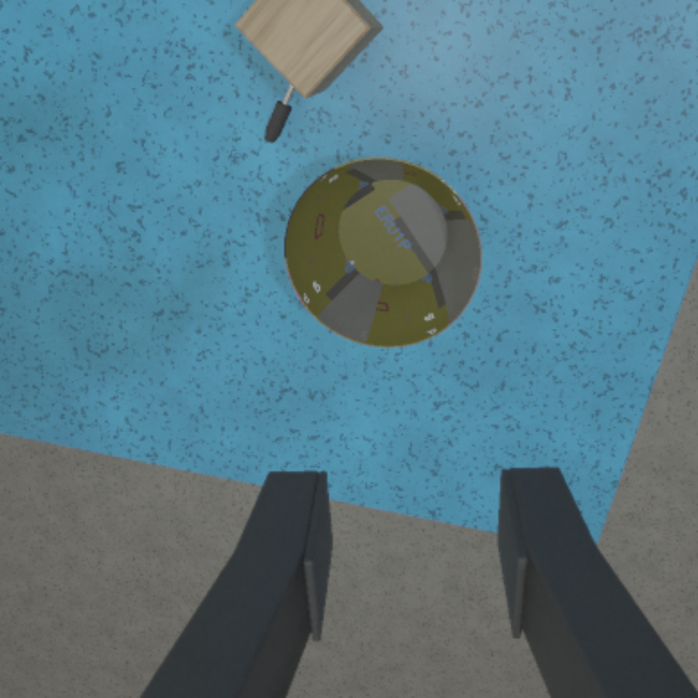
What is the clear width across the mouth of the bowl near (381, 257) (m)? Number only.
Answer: 0.12
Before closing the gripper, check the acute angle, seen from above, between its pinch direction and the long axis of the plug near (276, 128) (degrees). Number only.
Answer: 61
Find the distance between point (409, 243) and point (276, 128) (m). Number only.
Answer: 0.12
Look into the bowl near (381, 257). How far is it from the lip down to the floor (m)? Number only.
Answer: 0.05
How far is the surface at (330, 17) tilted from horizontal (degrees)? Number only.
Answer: 0
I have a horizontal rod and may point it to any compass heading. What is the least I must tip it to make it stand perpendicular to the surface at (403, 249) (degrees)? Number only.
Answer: 90
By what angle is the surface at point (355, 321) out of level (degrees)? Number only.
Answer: 69
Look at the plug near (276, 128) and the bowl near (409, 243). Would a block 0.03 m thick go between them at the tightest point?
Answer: yes
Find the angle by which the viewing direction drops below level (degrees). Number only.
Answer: 61
